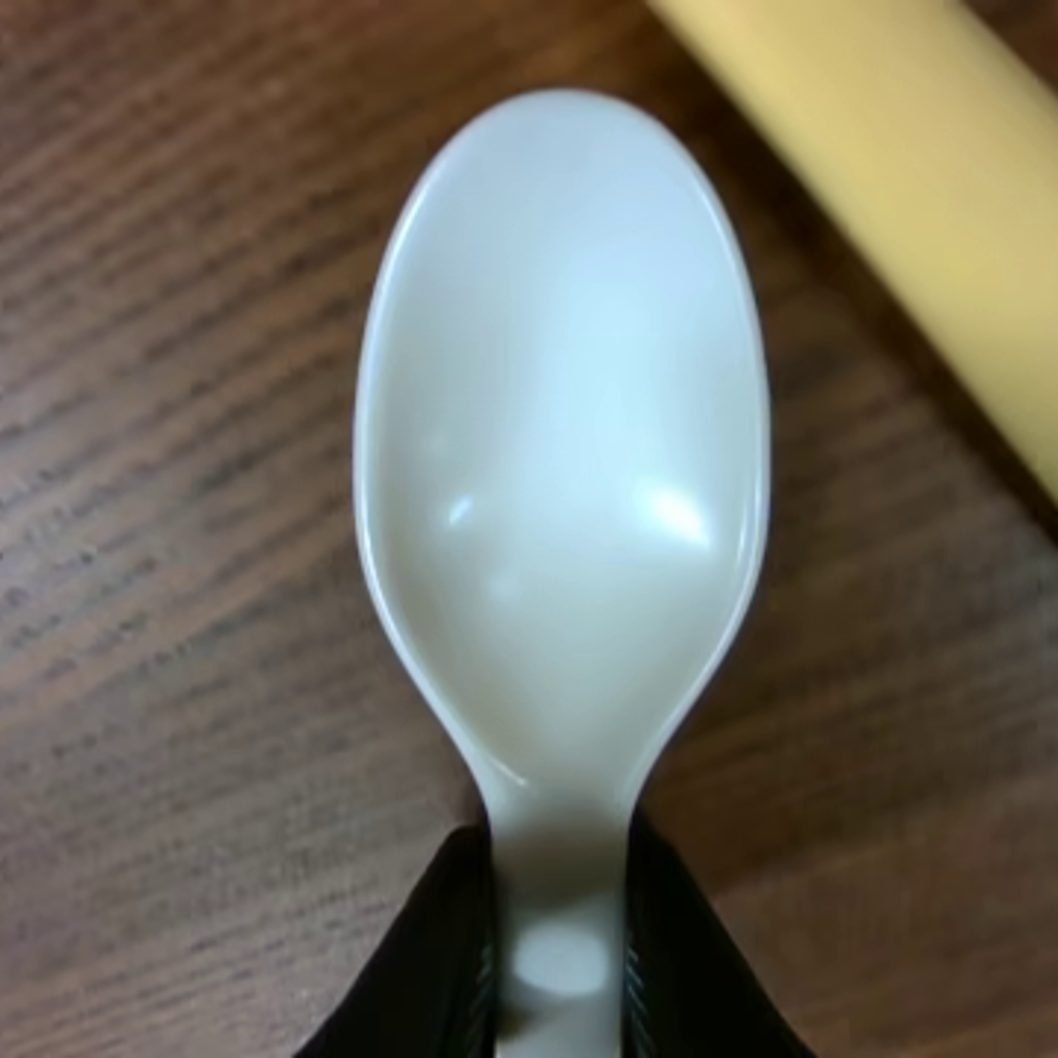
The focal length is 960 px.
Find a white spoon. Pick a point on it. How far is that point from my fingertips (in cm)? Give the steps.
Where the fingertips would meet: pixel (556, 875), depth ≈ 9.5 cm
White spoon: pixel (562, 392), depth ≈ 7.6 cm
Ahead = object depth - fingertip depth = 7.6 - 9.5 = -1.9 cm
Right of the fingertips ≈ 0.1 cm
Down from the fingertips ≈ -4.5 cm
Total distance = √(ahead² + right² + down²) = √((-1.9)² + 0.1² + (-4.5)²) = 4.9 cm
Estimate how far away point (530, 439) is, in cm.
7.8
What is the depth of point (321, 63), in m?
0.07
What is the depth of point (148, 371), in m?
0.08
